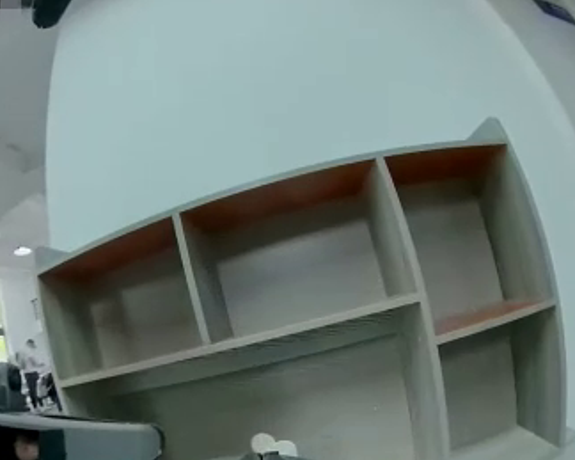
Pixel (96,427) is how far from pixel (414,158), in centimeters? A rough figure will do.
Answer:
The distance is about 50 cm.
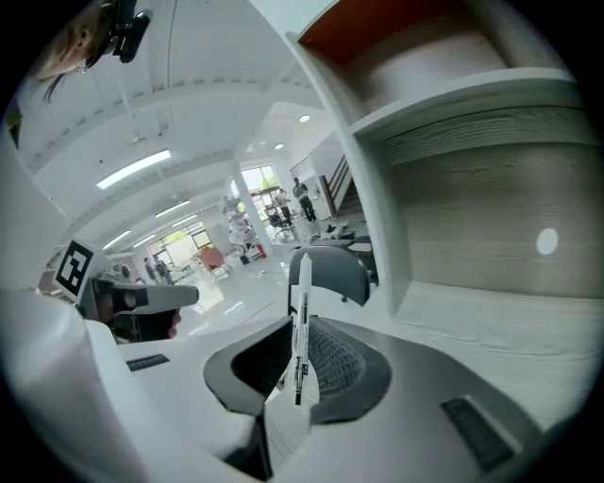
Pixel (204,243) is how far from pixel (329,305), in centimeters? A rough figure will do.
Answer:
The distance is about 499 cm.
